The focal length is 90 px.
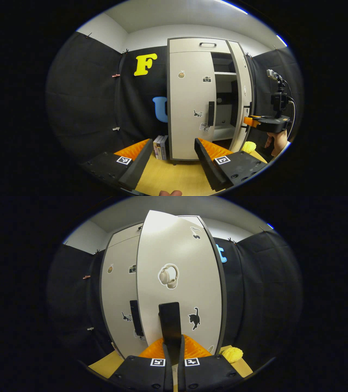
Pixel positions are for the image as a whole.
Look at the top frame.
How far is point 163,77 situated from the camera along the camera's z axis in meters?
0.88

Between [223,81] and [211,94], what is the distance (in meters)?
0.39

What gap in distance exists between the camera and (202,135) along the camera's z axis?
44.6cm

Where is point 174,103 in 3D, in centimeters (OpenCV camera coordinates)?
(0.6, 2.2, 46.3)

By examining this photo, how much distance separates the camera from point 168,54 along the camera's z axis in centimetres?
46.8

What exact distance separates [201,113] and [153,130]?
2.179ft

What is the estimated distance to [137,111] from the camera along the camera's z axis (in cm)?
90.7

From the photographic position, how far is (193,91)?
1.454ft

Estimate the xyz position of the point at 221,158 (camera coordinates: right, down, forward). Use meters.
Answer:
(0.053, 0.074, 0.064)

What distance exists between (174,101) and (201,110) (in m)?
0.16

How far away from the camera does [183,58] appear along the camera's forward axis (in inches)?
17.74

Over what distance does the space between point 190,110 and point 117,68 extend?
102.6cm

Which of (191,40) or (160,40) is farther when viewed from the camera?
(160,40)

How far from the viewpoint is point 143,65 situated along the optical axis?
89.5 centimetres

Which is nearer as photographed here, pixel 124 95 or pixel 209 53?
pixel 209 53

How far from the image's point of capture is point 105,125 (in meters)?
0.67

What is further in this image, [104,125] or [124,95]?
[124,95]
